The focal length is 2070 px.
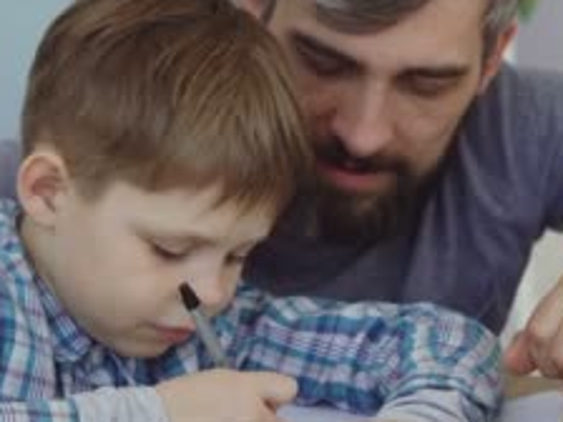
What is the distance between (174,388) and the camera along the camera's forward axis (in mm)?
1202

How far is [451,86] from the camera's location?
161cm

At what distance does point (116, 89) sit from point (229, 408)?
0.20 metres

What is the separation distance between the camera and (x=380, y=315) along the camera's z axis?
1377 millimetres

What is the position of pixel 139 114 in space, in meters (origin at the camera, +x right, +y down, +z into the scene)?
(-0.08, -0.06, 1.22)

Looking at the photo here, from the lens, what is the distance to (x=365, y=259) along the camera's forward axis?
5.68 feet

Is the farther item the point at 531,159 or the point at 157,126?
the point at 531,159

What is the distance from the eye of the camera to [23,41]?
2.42m

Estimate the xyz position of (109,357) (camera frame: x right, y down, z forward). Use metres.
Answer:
(-0.11, 0.09, 1.32)

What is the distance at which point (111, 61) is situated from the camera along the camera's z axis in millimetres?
1243

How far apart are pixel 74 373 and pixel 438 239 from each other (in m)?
0.52

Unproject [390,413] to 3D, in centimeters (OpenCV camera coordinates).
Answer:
(6, 12, 123)

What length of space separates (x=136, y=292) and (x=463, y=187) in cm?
58

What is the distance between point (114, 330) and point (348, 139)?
1.28ft

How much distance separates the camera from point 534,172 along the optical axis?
175 cm

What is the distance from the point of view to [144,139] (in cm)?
122

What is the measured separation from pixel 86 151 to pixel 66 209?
42 mm

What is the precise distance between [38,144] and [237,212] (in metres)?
0.14

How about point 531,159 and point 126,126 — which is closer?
point 126,126

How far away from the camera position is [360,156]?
1.60 meters

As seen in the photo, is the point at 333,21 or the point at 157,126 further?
the point at 333,21
